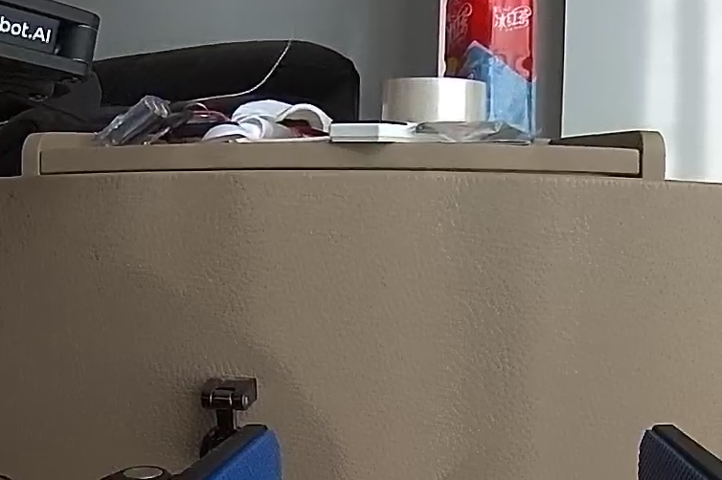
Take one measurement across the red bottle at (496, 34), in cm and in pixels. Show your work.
Actual span: about 8.5 cm
Opposite edges: (445, 35), (533, 34)
Apparent span = sqrt((533 - 445)^2 + (35 - 34)^2) = 88 px
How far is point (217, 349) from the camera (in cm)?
24.2
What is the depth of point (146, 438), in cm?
24.6
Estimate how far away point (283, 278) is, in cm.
23.8
